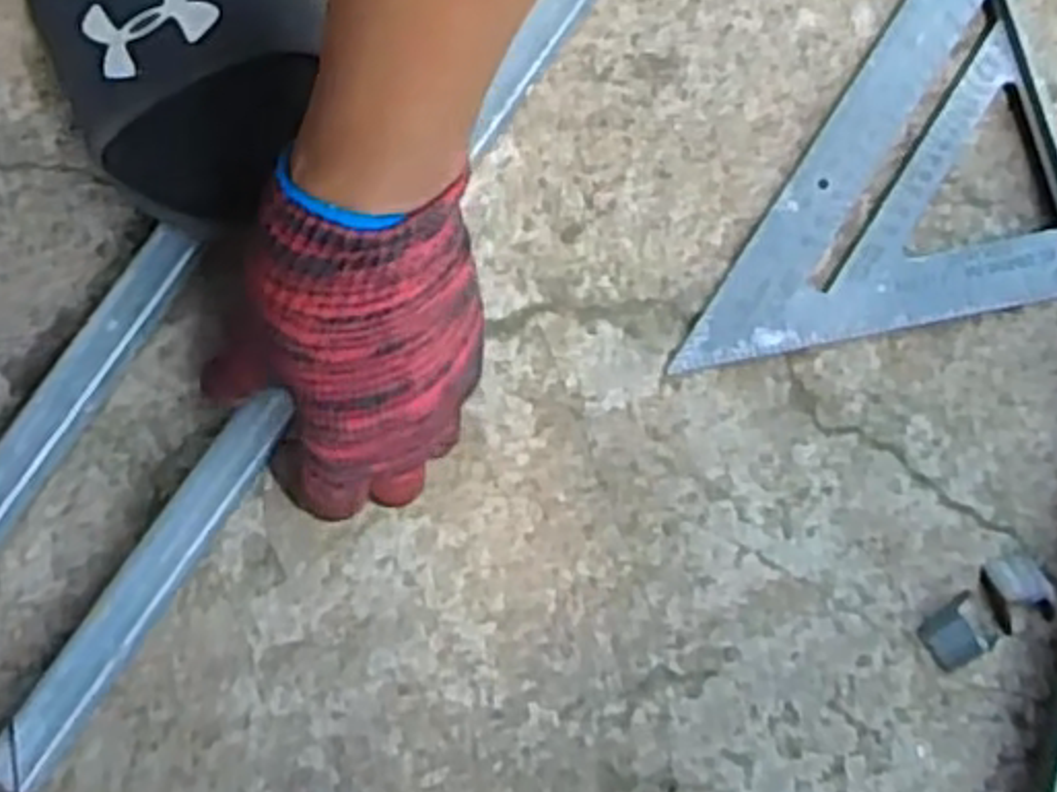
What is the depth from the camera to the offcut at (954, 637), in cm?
47.3
